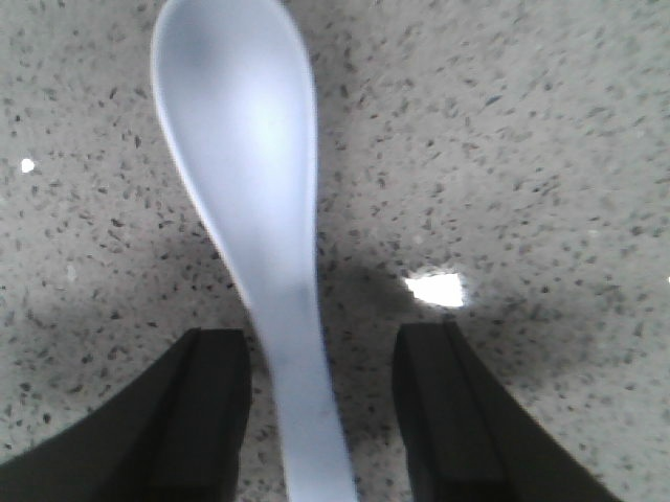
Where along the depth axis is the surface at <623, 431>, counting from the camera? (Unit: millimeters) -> Around 137 mm.
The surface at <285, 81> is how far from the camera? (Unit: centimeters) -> Around 12.6 cm.
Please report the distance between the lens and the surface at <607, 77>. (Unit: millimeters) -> Around 133 mm.
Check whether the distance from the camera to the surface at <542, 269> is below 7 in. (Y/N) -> Y.
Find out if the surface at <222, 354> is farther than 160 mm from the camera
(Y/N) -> N.
